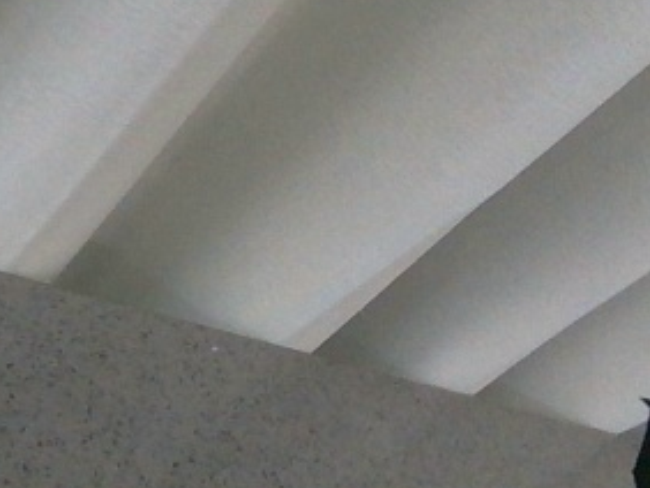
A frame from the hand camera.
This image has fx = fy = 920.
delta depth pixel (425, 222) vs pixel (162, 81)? About 4.0 in further away.
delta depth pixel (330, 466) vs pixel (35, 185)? About 3.8 in further away.
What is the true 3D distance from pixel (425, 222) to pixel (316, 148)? Somewhere around 2.4 in.
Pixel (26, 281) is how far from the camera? Around 14.8 in.
